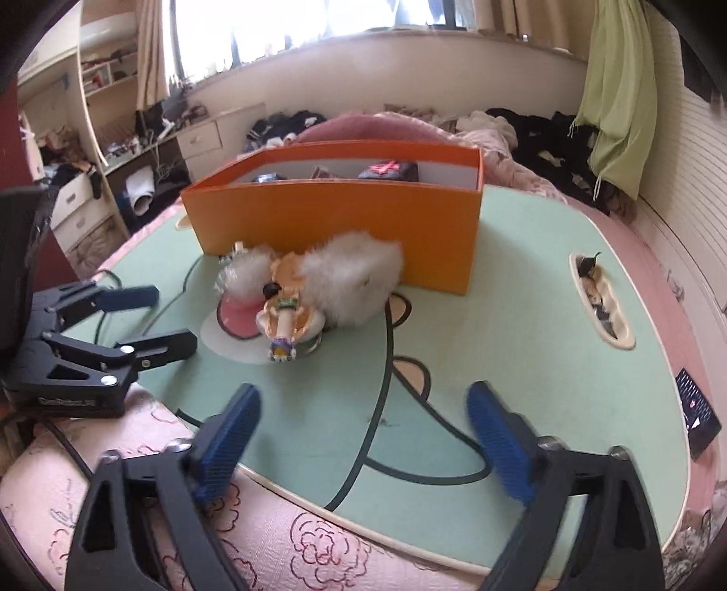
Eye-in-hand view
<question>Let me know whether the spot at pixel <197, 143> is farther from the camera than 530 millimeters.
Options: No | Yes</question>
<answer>Yes</answer>
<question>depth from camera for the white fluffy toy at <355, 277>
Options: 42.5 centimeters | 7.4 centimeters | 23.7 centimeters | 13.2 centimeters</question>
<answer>13.2 centimeters</answer>
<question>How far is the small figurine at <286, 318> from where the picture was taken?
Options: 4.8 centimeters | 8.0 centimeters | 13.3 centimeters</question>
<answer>13.3 centimeters</answer>
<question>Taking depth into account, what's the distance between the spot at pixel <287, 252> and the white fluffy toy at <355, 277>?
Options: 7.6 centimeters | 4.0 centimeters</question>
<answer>7.6 centimeters</answer>
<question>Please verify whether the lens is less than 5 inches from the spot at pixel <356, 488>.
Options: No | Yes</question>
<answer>Yes</answer>
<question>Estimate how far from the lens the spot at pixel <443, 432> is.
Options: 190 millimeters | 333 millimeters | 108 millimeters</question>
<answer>108 millimeters</answer>
